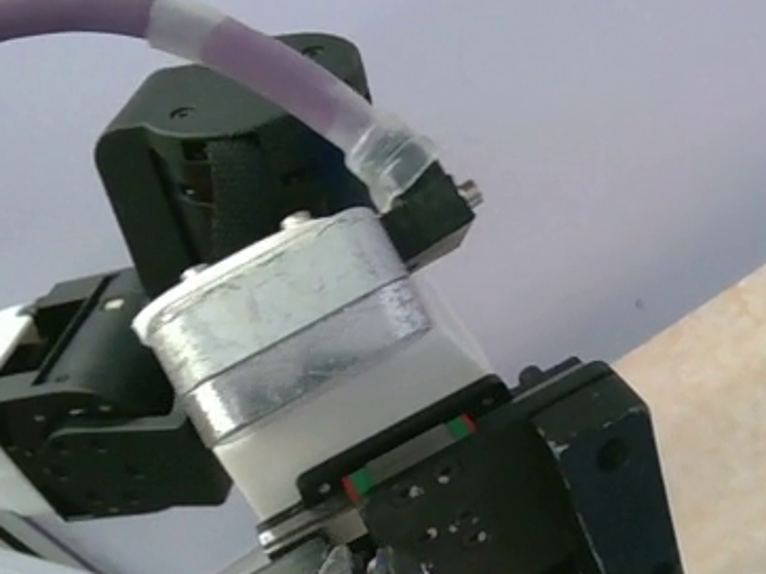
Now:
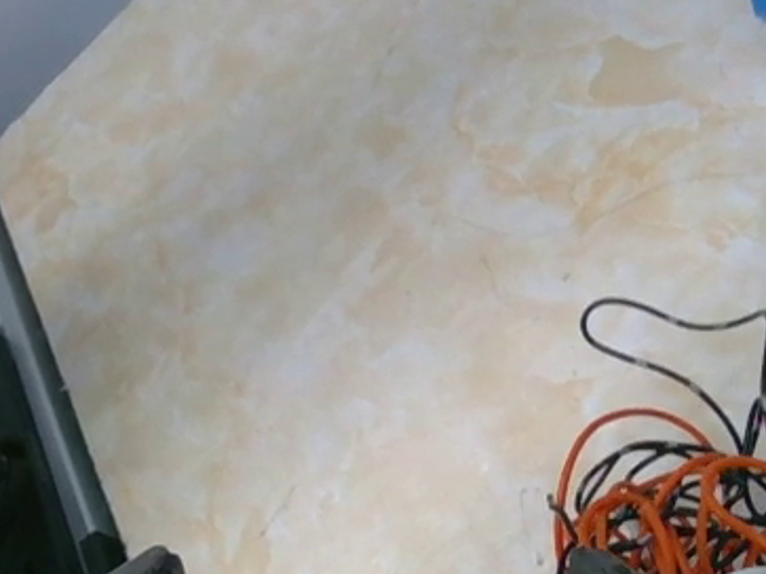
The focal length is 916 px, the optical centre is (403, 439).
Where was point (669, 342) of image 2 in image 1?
out of view
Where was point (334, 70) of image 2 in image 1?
[738, 526]
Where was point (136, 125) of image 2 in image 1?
hidden
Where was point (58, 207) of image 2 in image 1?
hidden
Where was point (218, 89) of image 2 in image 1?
hidden
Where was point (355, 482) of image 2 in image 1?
out of view
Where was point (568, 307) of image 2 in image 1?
out of view
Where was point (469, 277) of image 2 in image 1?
out of view
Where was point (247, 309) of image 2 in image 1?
out of view
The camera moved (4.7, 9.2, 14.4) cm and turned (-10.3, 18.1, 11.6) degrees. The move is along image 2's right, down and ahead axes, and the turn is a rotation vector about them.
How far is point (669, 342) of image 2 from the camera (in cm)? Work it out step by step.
Same point in image 1: out of view, so can't triangulate
Depth by eye ≈ 25.5 cm
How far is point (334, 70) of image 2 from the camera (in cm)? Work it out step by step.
Same point in image 1: (738, 526)
Lens distortion: small
Without the rotation = (738, 526) rotated by (10.3, -18.1, -11.6) degrees = (430, 323)
Shift in y = 323 − 70 = 253 px
Pixels from centre = 323 − 439 = -116 px
Depth = (focal length × move down − pixels from centre × move ahead) / shift = (916 × 9.2 − (-116) × 14.4) / 253 = (8427.2 − (-1670.4)) / 253 = 10097.6 / 253 = 39.9 cm
